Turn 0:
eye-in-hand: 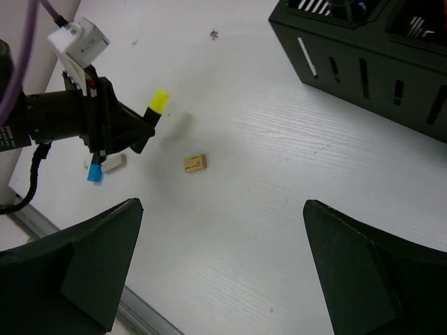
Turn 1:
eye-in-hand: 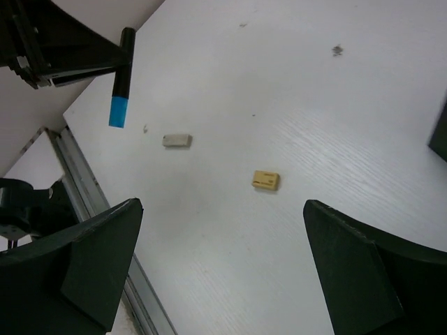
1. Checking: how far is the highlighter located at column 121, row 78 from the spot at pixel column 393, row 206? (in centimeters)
32.3 centimeters.
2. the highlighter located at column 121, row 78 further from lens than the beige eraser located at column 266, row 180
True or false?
False.
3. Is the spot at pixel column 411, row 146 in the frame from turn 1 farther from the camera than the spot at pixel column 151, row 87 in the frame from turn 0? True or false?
False.
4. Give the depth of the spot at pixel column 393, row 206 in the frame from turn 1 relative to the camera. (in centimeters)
29.7 centimeters.
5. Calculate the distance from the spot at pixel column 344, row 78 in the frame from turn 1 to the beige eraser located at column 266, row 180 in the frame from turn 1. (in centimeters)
18.2 centimeters.
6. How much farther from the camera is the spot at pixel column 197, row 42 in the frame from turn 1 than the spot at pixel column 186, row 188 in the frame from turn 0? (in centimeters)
13.9 centimeters.
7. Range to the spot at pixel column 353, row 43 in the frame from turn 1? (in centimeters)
39.5 centimeters.
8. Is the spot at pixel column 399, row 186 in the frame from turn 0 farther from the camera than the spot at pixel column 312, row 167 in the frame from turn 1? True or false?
False.
